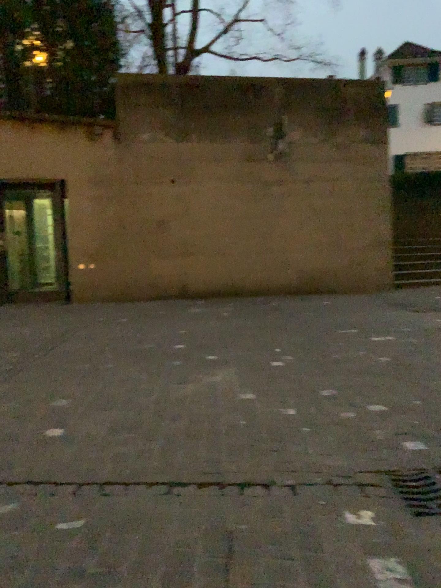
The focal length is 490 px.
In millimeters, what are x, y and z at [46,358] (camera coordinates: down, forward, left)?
(627, 4340, 1537)

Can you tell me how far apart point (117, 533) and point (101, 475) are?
0.50 metres

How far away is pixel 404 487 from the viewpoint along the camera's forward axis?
2.15 m

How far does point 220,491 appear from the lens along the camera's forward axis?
212 centimetres

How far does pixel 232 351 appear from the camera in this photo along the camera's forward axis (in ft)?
14.9

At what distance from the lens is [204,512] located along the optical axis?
1952mm

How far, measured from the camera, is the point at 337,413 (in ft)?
9.87

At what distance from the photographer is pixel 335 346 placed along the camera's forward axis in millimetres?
4570

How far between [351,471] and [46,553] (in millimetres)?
1370

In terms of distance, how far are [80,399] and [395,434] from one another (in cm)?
199

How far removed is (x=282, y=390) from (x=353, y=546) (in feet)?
5.77

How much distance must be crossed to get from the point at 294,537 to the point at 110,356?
115 inches

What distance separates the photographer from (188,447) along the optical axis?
257 centimetres

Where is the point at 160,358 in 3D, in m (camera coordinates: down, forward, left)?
(0.62, 4.32, 0.52)

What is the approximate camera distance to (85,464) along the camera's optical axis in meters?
2.39

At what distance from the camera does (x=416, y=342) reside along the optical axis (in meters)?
4.61

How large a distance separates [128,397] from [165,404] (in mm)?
293

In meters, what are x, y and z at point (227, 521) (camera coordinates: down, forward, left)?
(0.90, 1.88, -0.03)
